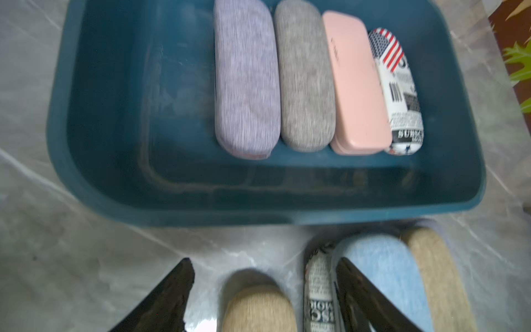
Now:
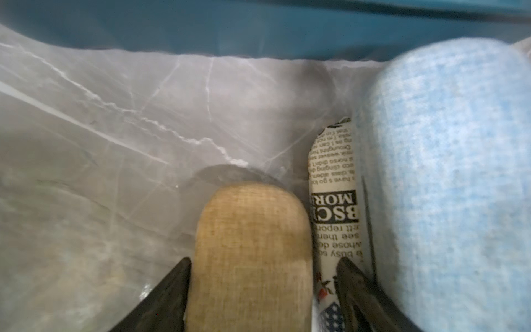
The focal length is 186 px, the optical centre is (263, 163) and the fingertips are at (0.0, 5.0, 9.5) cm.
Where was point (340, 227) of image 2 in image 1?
[325, 326]
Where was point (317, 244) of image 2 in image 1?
out of view
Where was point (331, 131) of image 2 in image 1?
[322, 256]
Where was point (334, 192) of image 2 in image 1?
[323, 301]
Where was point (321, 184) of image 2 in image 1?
[315, 294]
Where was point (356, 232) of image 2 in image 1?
[334, 331]
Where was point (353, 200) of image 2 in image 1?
[335, 310]
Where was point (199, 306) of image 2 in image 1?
out of view
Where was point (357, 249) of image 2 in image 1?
out of view
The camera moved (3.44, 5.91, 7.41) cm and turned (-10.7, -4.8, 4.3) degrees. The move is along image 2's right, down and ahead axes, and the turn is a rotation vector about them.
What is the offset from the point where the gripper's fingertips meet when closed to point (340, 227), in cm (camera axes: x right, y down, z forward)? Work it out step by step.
Same point in image 1: (325, 326)
Lens distortion: small, but non-square pixels can throw off triangulation
Depth by eye ≈ 9.0 cm
Right of the camera ≈ 3.7 cm
Down from the camera ≈ 2.9 cm
Offset = (right, down, depth) - fingertips = (3.7, 2.9, 9.0) - (0.0, 5.0, 9.5) = (3.7, -2.1, -0.5) cm
Would the fingertips close on that exact spot? no
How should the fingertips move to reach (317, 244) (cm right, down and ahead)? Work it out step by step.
Same point in image 1: out of view, so can't triangulate
Depth by eye ≈ 9.7 cm
Right of the camera ≈ 2.8 cm
Down from the camera ≈ 3.9 cm
Offset = (right, down, depth) - fingertips = (2.8, 3.9, 9.7) - (0.0, 5.0, 9.5) = (2.8, -1.1, 0.2) cm
Would the fingertips close on that exact spot? maybe
